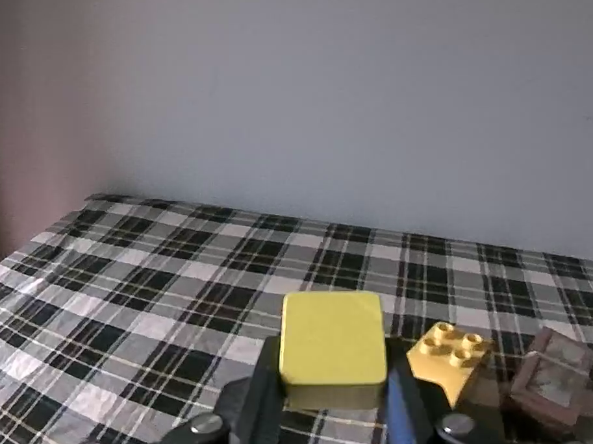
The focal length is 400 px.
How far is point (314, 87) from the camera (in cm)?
33.1
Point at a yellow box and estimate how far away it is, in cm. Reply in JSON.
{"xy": [330, 352], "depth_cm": 10.5}
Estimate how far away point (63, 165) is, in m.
0.429
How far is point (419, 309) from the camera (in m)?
0.273
